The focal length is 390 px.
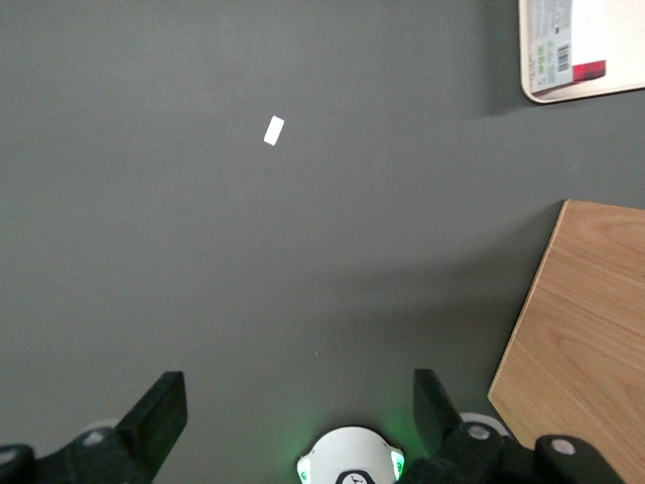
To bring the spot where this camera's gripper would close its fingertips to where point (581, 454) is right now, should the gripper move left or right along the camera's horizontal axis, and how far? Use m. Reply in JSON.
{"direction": "right", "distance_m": 0.072}

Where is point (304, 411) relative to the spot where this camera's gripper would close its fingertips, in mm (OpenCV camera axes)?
(-23, 233, 512)

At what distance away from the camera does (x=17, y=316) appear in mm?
619

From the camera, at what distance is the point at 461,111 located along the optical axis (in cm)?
56.0

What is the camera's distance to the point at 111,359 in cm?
64.2

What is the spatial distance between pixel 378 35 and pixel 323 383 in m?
0.542

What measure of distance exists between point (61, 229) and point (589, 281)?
74.3cm

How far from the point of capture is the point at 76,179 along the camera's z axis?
56.9 cm

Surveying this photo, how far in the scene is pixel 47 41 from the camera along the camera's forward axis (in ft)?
1.719

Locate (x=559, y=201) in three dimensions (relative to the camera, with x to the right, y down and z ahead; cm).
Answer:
(35.9, -7.1, 59.5)

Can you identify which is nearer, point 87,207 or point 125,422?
point 125,422

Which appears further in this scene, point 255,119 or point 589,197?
point 589,197

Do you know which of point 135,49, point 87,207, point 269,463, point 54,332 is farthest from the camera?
point 269,463

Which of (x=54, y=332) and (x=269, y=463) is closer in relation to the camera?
(x=54, y=332)

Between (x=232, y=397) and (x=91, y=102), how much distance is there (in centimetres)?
50.4

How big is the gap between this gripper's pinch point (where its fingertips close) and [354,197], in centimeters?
44.5

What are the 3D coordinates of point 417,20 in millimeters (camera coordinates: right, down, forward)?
(126, -308, 528)

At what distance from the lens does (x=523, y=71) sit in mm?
547

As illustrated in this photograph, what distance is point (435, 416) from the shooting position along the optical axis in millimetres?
113

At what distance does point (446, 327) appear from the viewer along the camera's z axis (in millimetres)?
642

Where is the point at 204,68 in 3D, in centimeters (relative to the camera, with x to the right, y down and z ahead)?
(-16.7, -24.7, 53.6)

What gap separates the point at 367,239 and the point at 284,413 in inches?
13.29

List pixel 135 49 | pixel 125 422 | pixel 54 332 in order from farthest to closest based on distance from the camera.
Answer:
pixel 54 332 > pixel 135 49 > pixel 125 422

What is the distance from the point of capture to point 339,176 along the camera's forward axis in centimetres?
57.8

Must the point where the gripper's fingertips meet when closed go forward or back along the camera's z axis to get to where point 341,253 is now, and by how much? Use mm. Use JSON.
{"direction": "forward", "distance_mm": 443}

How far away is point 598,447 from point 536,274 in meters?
0.255

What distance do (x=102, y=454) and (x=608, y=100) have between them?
70.8 centimetres
